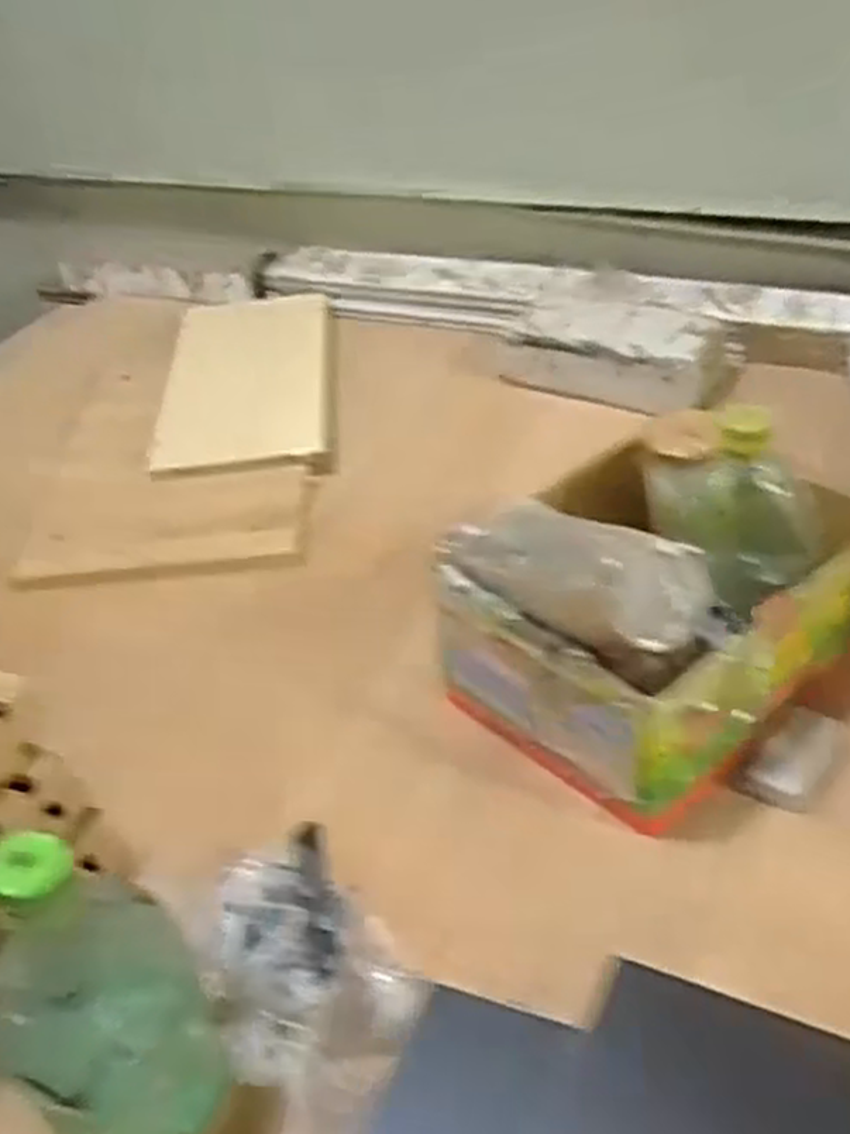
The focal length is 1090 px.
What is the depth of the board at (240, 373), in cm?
111.7
